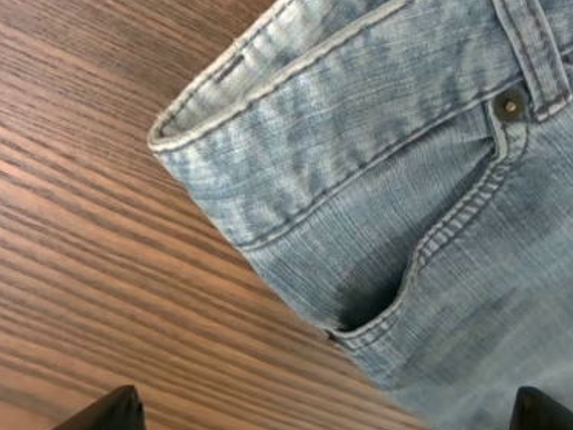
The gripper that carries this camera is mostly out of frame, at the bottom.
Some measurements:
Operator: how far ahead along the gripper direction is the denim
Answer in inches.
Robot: 3.7 in
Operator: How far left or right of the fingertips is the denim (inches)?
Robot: 3.4 in right
